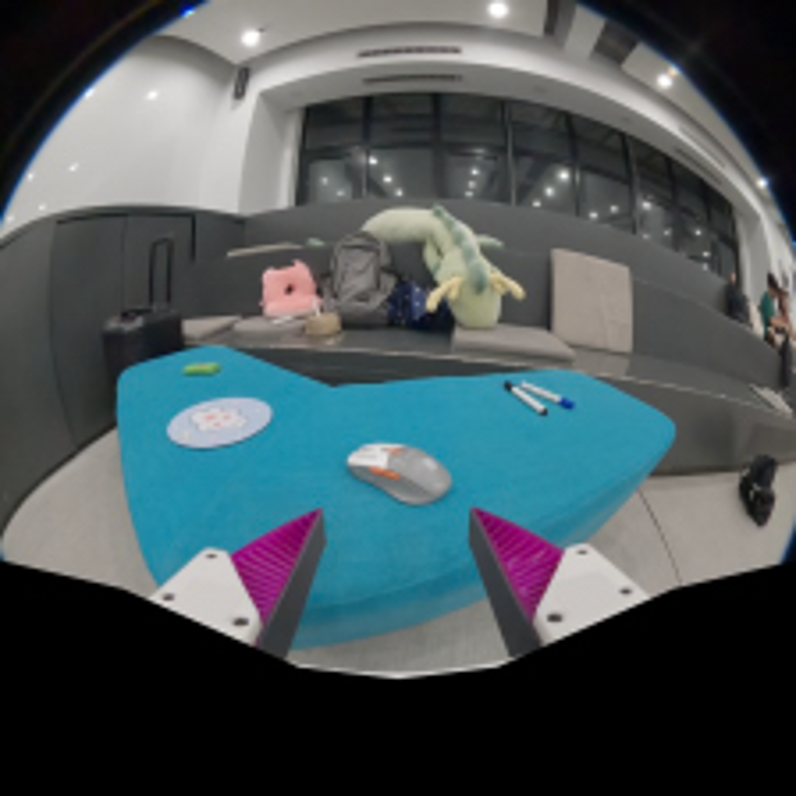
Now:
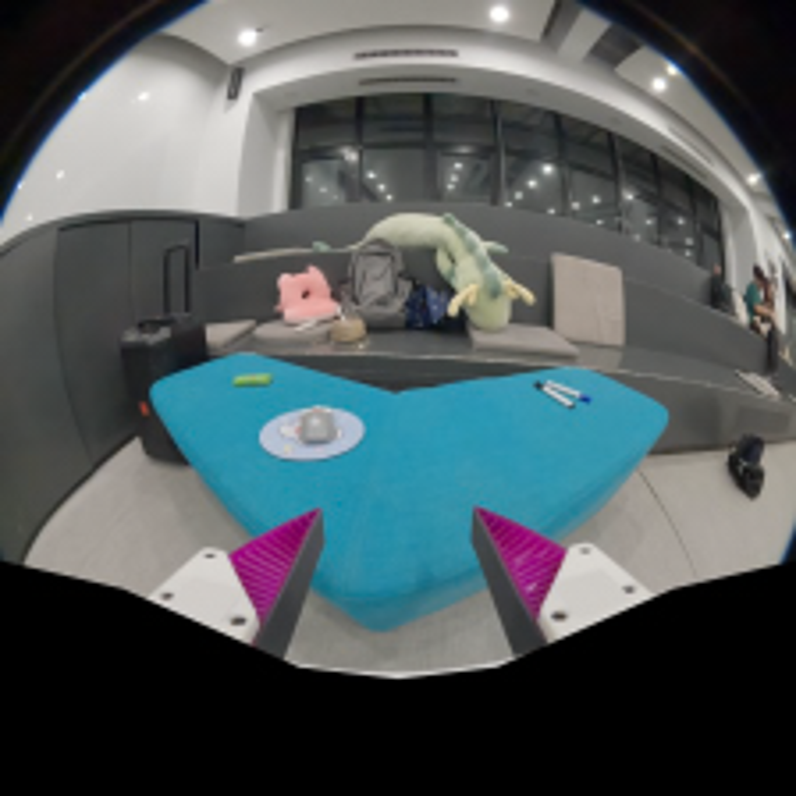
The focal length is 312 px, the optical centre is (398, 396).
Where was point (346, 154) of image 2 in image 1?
[353, 154]
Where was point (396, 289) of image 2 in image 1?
[378, 284]
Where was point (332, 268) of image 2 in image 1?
[316, 262]
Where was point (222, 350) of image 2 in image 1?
[198, 341]
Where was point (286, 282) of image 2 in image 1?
[270, 276]
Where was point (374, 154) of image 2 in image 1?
[382, 154]
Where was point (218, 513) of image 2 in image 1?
hidden
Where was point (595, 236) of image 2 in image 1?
[603, 235]
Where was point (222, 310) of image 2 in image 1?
[212, 305]
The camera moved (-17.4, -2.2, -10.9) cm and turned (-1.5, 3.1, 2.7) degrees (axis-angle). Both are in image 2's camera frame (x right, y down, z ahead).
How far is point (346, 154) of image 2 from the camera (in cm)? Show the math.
In image 1: (353, 154)
Lens distortion: too large to triangulate
Depth by eye ≈ 245.5 cm
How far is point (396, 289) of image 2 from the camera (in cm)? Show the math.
In image 1: (378, 284)
Lens distortion: small
Corrected for the turn = (378, 284) rotated by (1.5, -3.1, -2.7) degrees = (355, 276)
Parallax in x = 355 - 396 = -41 px
Pixels from centre = 355 - 398 = -43 px
Depth = (focal length · move right - pixels from centre · move ahead) / parallax = (312 · (-17.4) - (-43) · (-10.9)) / (-41) = (-5428.8 - 468.7) / (-41) = -5897.5 / (-41) = 143.8 cm
